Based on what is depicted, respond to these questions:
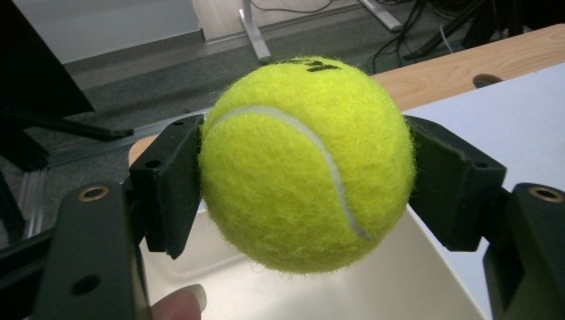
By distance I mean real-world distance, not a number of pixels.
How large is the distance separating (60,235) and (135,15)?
69.80 inches

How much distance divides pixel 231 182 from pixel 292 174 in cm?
1.9

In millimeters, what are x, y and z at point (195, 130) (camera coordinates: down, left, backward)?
(-10, 30, -99)

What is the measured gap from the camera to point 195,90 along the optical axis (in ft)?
4.779

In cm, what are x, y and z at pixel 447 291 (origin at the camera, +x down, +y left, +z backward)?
(6.7, -8.4, -14.6)

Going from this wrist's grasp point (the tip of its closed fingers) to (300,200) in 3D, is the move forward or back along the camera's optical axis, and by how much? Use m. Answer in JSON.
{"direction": "back", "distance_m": 0.029}

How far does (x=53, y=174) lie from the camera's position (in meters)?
1.199

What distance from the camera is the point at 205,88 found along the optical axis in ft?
4.785

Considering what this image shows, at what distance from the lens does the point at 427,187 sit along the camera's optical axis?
0.093m

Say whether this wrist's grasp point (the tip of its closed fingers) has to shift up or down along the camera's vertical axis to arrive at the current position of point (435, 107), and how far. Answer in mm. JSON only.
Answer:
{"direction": "up", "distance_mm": 69}

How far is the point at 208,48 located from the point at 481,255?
65.78 inches

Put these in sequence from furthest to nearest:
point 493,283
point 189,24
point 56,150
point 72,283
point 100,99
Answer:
point 189,24 → point 100,99 → point 56,150 → point 493,283 → point 72,283

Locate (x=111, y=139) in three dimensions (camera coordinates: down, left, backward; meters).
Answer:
(-0.093, 0.760, -1.278)

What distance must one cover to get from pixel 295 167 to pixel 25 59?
4.023 ft

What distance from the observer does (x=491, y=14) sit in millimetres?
1301

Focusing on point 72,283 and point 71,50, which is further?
point 71,50

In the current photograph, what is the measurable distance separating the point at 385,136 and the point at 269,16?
77.11 inches

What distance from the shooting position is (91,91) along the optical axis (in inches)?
57.90

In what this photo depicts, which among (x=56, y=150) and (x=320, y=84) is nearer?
(x=320, y=84)

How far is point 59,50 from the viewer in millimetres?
1513

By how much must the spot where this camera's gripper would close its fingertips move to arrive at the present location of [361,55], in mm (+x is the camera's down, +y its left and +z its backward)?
(-566, -427, -1461)

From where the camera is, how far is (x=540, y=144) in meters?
0.357

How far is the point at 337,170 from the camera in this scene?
77mm

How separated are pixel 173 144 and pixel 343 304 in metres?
0.235

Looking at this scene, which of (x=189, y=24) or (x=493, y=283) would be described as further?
(x=189, y=24)

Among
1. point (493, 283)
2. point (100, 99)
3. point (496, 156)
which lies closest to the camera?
point (493, 283)

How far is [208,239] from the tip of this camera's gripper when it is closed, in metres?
0.181
